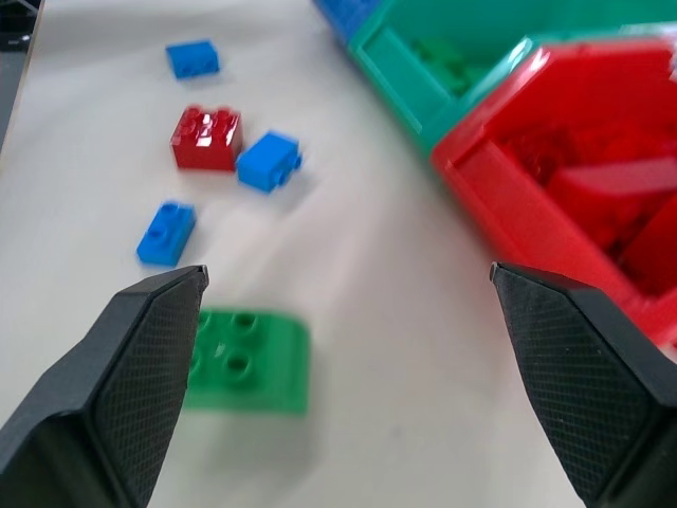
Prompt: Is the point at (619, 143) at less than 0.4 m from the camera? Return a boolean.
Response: true

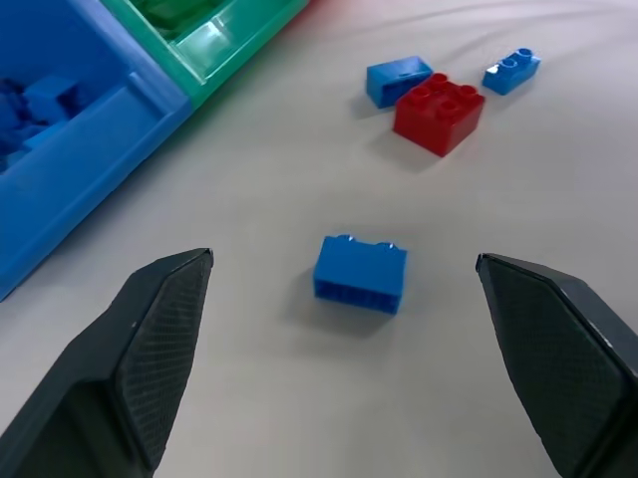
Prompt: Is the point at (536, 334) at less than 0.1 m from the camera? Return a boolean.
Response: true

